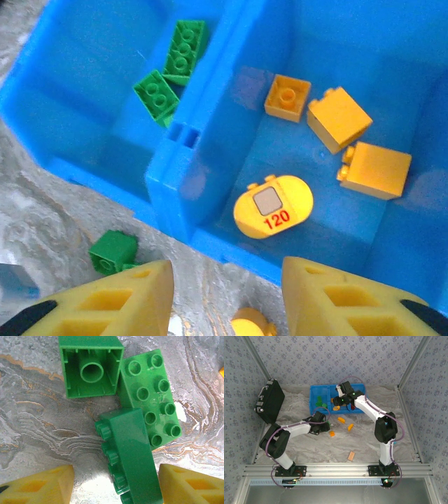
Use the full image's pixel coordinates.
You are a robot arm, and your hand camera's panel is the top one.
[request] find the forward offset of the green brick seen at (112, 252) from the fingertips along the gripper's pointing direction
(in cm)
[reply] 12 cm
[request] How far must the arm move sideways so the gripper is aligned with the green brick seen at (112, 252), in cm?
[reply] left 10 cm
